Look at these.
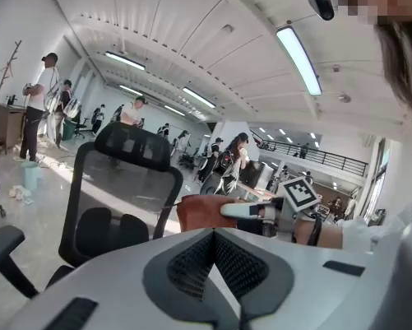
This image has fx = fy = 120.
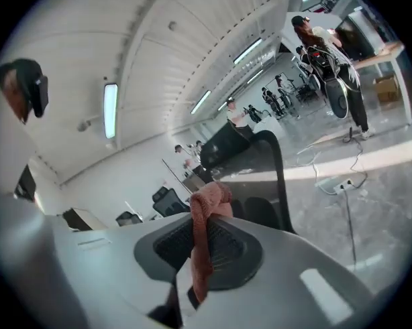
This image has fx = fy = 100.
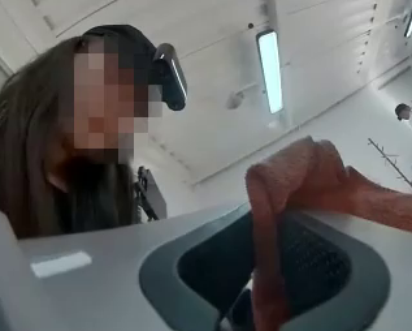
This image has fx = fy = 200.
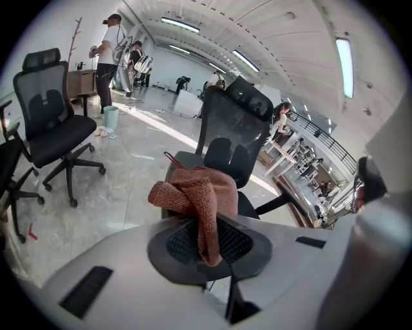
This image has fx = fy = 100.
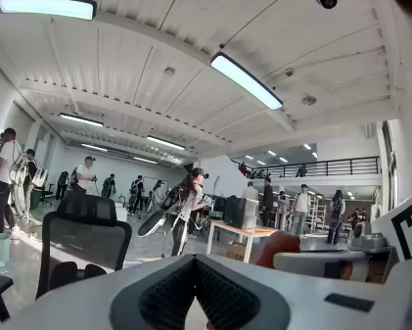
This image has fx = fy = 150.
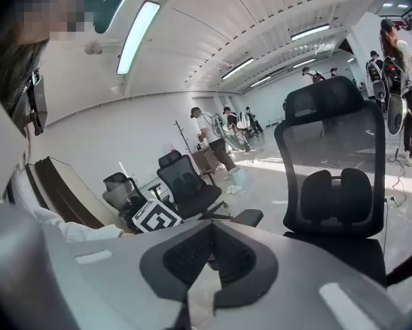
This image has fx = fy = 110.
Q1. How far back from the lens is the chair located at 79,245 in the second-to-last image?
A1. approximately 2ft

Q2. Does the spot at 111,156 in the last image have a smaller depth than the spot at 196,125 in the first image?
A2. yep

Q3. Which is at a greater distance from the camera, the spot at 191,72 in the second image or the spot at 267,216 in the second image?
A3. the spot at 191,72 in the second image

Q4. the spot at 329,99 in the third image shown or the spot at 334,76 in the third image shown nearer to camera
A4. the spot at 334,76 in the third image shown

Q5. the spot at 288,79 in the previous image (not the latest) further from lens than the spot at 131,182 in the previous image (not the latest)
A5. nope

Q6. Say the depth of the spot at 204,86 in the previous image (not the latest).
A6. approximately 8ft

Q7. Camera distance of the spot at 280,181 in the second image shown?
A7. approximately 1ft

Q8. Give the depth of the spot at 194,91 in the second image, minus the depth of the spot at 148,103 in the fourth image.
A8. 3ft

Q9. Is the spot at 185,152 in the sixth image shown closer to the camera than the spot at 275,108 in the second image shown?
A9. yep

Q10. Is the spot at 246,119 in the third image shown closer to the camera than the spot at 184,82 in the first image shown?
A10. yep

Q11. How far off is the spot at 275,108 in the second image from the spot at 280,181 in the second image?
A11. approximately 18ft

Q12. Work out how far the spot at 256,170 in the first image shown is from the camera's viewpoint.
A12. approximately 7ft

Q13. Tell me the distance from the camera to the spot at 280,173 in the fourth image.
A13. approximately 8ft

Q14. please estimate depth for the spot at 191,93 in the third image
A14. approximately 7ft

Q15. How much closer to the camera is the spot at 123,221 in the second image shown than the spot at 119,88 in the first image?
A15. 10ft

